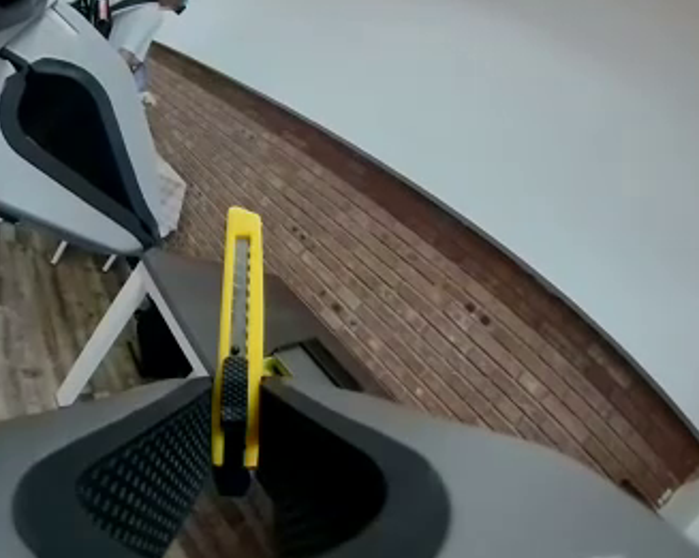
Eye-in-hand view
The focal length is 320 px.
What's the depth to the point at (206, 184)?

Close to 176.9 cm.

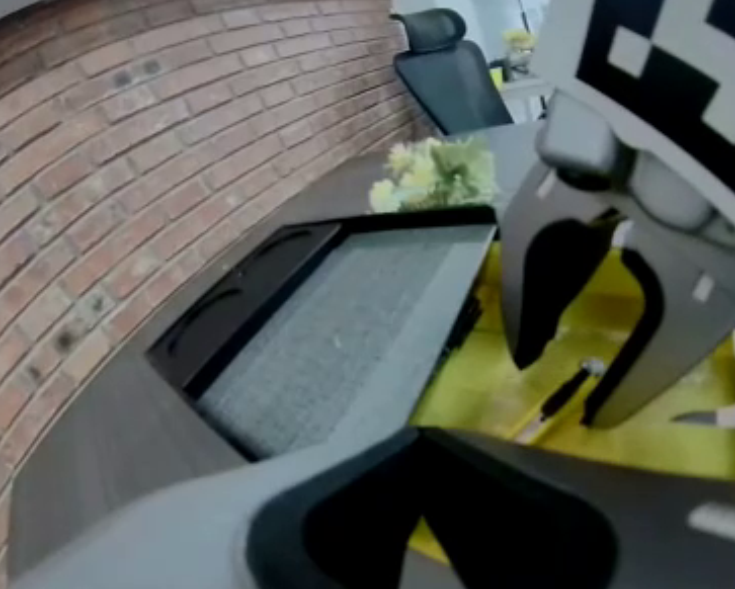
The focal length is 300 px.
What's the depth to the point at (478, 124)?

Close to 95.2 cm.

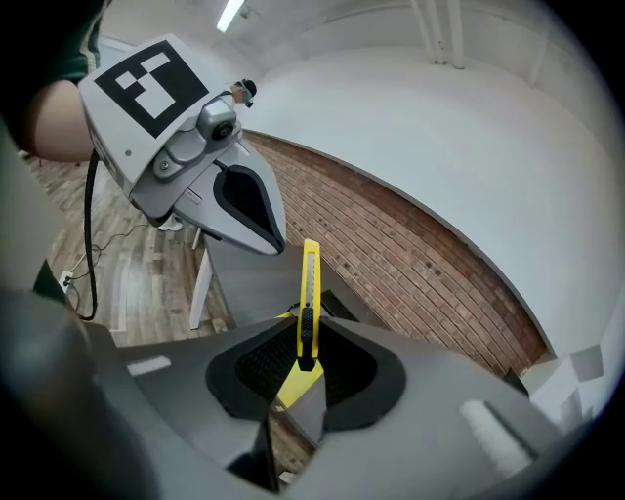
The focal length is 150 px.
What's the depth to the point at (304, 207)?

Close to 132.9 cm.

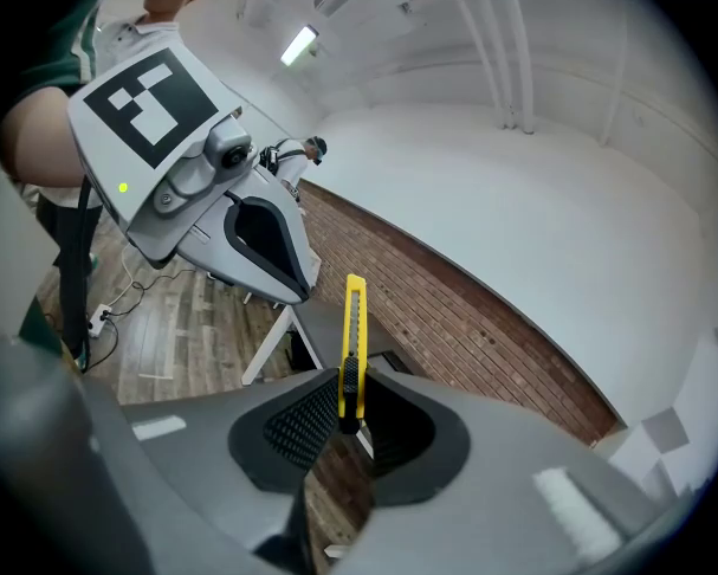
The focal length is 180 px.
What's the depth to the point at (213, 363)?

Close to 94.1 cm.

